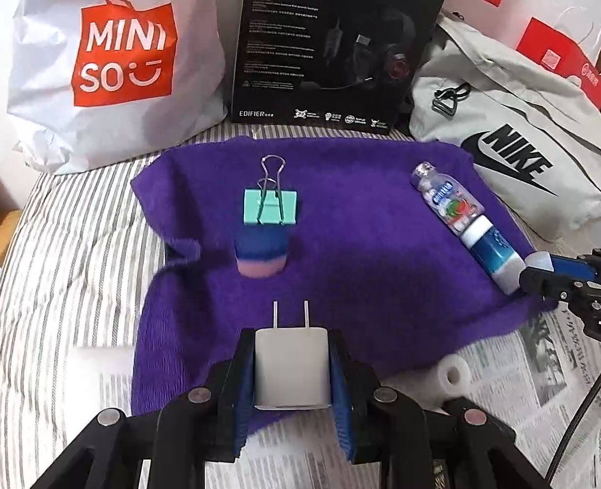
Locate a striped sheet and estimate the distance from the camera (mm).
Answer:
[64,264], 190 mm

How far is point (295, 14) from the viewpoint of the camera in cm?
23.3

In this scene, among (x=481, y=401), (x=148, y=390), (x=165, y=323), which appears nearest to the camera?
(x=148, y=390)

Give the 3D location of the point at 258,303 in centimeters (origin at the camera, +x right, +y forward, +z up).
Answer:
(-2.8, 19.9, -3.9)

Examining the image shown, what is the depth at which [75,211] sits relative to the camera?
8.67 inches

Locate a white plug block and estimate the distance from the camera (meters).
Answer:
(291, 370), 0.097 meters

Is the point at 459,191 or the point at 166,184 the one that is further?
the point at 459,191

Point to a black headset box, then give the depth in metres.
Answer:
(335, 32), 0.256 metres

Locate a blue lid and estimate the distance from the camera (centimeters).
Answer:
(260, 255), 18.7 centimeters

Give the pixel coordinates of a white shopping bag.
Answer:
(109,47)

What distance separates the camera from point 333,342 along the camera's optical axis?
104 millimetres

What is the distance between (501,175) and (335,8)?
0.280m

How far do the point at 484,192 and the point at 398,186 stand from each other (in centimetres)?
10.7

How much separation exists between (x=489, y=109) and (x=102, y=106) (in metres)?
0.418

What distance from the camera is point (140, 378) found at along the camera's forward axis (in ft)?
0.401

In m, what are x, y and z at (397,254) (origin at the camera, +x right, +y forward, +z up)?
(0.083, 0.249, -0.008)

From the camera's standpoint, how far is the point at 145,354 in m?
0.131

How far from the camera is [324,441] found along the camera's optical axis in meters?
0.156

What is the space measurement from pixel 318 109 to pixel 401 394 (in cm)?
32.9

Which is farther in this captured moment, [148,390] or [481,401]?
[481,401]

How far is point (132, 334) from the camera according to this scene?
0.173m

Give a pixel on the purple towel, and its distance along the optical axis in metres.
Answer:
(345, 234), 0.250 metres

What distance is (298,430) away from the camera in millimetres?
158
